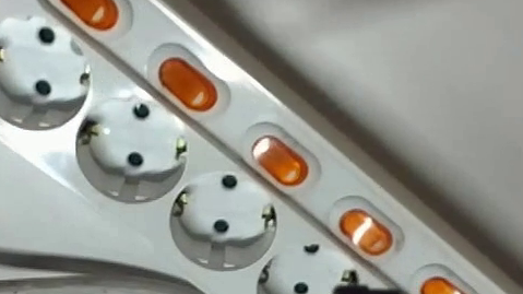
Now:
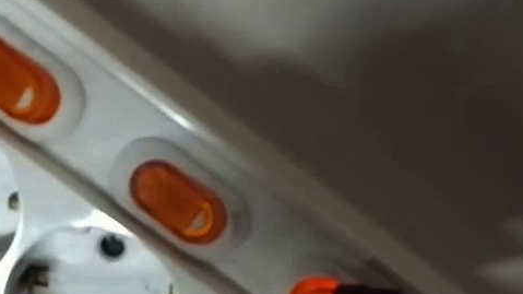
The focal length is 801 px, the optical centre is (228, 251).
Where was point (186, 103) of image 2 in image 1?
[355, 162]
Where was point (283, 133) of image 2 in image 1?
[395, 168]
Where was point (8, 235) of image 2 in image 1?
[235, 226]
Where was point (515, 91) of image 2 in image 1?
out of view
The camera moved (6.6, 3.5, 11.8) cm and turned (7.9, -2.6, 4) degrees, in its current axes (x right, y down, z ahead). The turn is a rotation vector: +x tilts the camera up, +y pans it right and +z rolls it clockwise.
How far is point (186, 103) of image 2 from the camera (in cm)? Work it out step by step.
Match in image 1: (355, 162)
Lens distortion: small
Without the rotation = (355, 162) rotated by (-7.9, 2.6, -4) degrees = (389, 263)
Parallax in x = 389 - 186 = 203 px
Pixels from centre = 389 - 228 = 161 px
Depth = (focal length · move right - pixels from centre · move ahead) / parallax = (801 · 6.6 - 161 · 11.8) / 203 = (5286.6 - 1899.8) / 203 = 3386.8 / 203 = 16.7 cm
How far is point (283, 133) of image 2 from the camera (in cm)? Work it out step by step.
Match in image 1: (395, 168)
Lens distortion: small
Without the rotation = (395, 168) rotated by (-7.9, 2.6, -4) degrees = (430, 266)
Parallax in x = 430 - 283 = 147 px
Pixels from centre = 430 - 228 = 202 px
Depth = (focal length · move right - pixels from centre · move ahead) / parallax = (801 · 6.6 - 202 · 11.8) / 147 = (5286.6 - 2383.6) / 147 = 2903 / 147 = 19.7 cm
